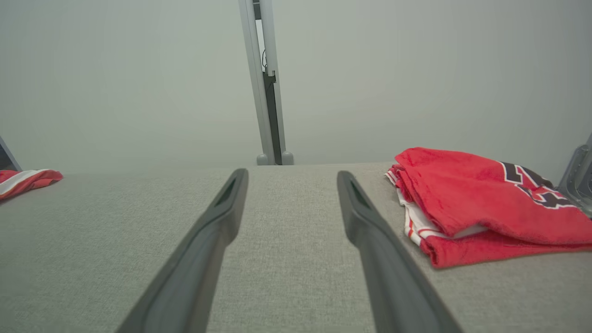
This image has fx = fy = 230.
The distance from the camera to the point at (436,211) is 22.7 cm.
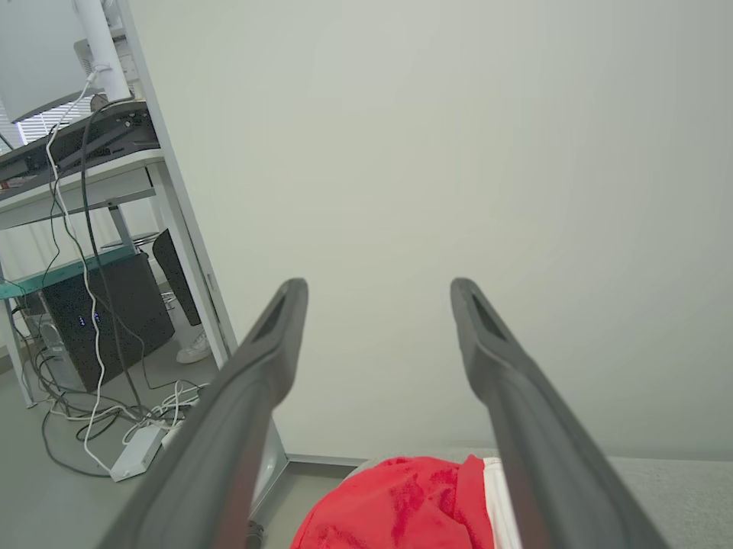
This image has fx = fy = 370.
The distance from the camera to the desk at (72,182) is 96.2 cm.
